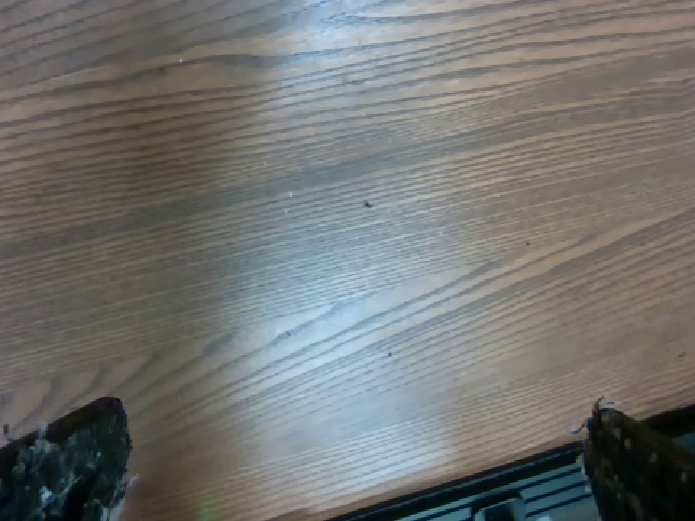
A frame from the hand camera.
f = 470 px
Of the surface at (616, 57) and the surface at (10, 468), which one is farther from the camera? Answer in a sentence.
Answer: Of the surface at (10, 468) and the surface at (616, 57), the one with the larger depth is the surface at (616, 57).
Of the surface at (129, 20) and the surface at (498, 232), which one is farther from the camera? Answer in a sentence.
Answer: Of the surface at (498, 232) and the surface at (129, 20), the one with the larger depth is the surface at (498, 232).
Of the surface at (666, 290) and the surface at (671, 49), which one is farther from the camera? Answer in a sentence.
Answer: Of the surface at (671, 49) and the surface at (666, 290), the one with the larger depth is the surface at (666, 290).
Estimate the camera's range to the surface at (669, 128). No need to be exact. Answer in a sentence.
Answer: The estimated depth of the surface at (669, 128) from the camera is 0.29 meters.
